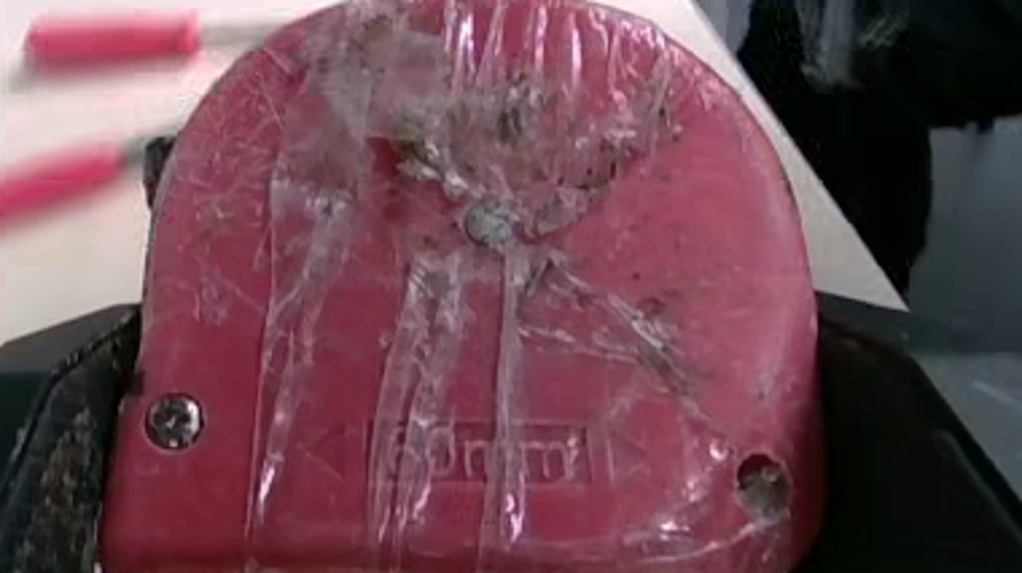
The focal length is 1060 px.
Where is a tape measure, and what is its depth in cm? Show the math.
Position in the image: (472, 294)
Edge pixels: (147, 287), (817, 306)
Size in the image = √((817 − 147)² + (306 − 287)²) = 670 px
Physical size ≈ 5.5 cm
Distance from the camera = focal length × physical size ÷ size in the image = 1060 × 5.5 ÷ 670 = 8.7 cm
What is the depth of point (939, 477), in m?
0.068
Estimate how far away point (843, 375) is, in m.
0.082
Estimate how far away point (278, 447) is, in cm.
7.9
